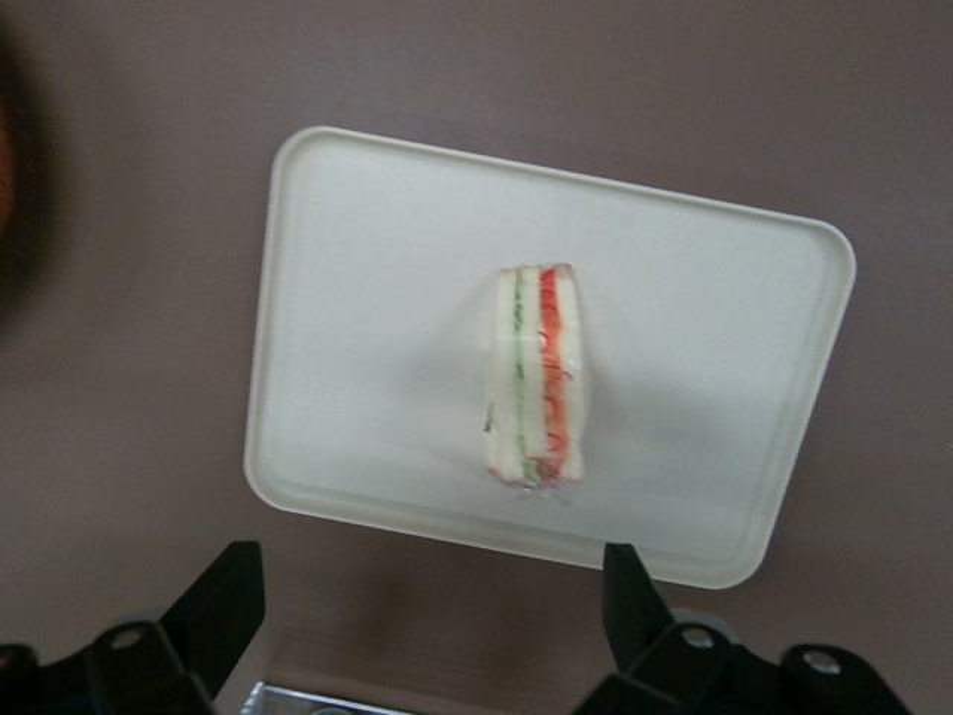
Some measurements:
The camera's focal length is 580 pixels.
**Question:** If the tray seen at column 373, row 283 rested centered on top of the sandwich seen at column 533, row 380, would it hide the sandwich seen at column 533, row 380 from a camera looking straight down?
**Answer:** yes

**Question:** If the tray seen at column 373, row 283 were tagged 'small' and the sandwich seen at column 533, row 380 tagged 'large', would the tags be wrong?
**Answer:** yes

